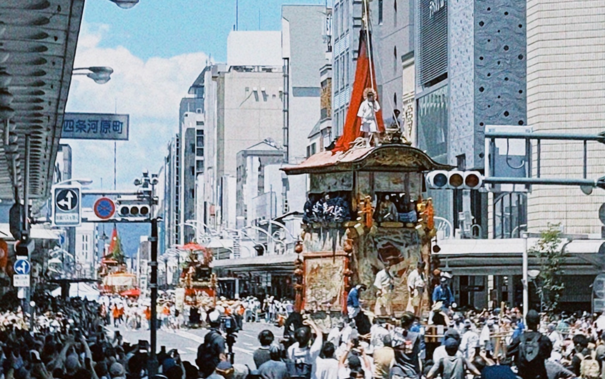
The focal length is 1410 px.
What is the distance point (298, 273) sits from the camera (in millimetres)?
33406

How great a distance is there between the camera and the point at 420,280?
32.7m

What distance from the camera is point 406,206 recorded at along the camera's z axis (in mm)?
33094

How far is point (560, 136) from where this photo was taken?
26781mm

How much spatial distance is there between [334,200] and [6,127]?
8154mm

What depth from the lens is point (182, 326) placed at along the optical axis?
234 feet

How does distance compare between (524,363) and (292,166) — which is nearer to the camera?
(524,363)

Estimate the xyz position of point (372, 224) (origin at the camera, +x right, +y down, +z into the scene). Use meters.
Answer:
(1.61, 0.81, 32.34)

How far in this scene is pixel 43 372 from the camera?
17719 millimetres

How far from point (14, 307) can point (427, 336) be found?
40.8 meters

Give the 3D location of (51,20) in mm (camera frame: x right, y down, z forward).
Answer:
(-3269, -2201, 18375)

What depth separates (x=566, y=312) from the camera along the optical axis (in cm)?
7388

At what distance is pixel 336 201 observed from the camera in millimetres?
32719

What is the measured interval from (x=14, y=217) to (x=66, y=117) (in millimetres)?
5220

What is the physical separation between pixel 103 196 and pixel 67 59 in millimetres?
17931

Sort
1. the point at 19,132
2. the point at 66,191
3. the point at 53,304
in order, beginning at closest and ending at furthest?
1. the point at 19,132
2. the point at 66,191
3. the point at 53,304

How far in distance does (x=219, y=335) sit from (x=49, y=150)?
17.0 m

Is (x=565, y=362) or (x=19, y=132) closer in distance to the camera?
(x=565, y=362)

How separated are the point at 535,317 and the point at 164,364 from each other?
482cm

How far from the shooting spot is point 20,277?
31.5m

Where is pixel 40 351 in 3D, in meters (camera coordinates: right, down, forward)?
(-4.61, 2.84, 24.77)

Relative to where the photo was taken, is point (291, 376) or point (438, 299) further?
point (438, 299)

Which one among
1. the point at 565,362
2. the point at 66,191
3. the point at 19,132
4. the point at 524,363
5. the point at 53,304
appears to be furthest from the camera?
the point at 53,304
